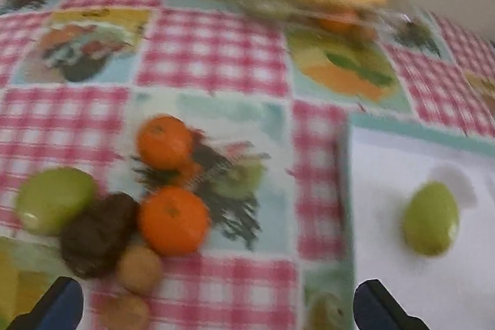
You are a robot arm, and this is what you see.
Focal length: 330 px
The distance from the camera to the loose brown fruit comes out to 16.4 cm.
Side to side, the width of one of the oranges is about 3.9 cm.
The z-distance from the camera to the oranges is 16.8 cm.
